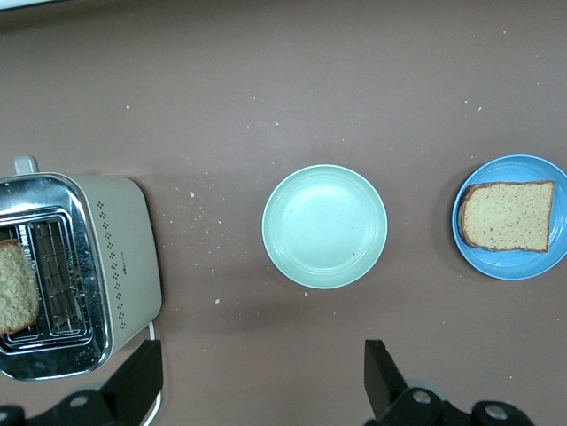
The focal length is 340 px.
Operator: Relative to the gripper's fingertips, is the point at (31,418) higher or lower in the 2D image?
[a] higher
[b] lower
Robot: [b] lower
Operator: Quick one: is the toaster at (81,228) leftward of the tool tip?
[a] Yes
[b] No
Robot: [a] Yes
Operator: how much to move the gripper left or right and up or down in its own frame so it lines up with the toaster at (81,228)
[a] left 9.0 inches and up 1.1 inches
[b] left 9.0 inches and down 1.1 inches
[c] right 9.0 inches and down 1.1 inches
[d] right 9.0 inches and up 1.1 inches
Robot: [a] left 9.0 inches and up 1.1 inches
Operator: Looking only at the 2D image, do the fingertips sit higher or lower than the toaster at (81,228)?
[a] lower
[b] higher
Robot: [a] lower
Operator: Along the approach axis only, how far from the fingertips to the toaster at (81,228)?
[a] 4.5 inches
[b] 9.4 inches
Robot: [b] 9.4 inches
